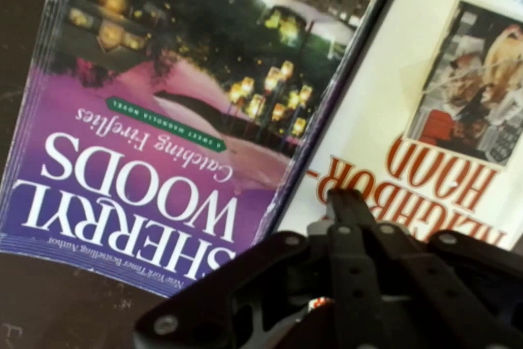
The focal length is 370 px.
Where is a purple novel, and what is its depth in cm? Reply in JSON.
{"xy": [180, 136], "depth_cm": 17.9}
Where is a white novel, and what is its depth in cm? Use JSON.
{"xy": [439, 120], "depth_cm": 17.1}
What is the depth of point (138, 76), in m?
0.172
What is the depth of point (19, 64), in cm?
17.4
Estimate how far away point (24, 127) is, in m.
0.182
